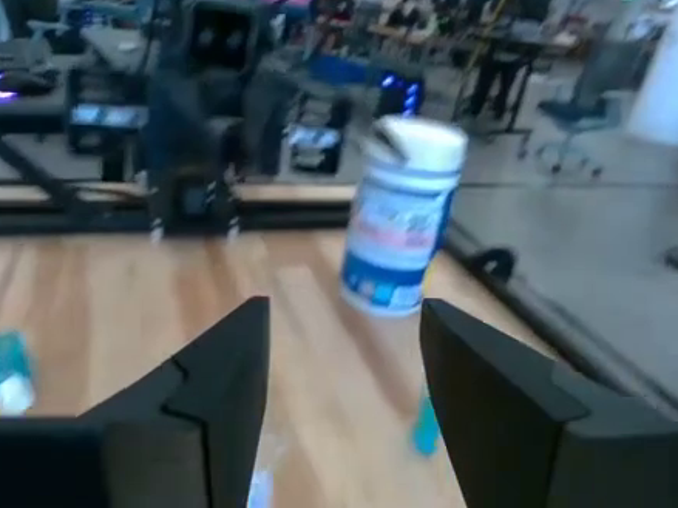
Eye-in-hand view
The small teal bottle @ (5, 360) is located 42.1 cm from the end effector's fingertips.
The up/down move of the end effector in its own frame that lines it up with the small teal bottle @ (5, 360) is 19.7 cm down.
